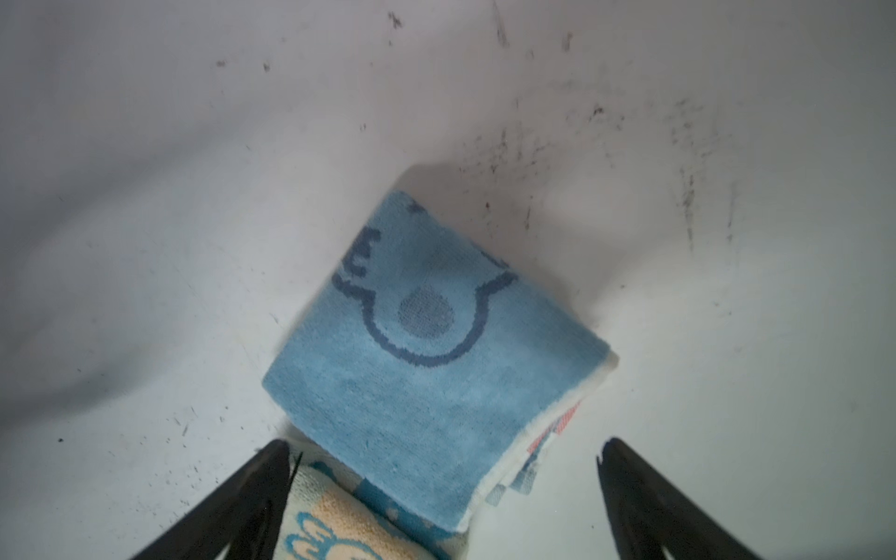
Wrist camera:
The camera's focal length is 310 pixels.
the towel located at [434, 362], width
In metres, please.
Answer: 0.128 metres or so.
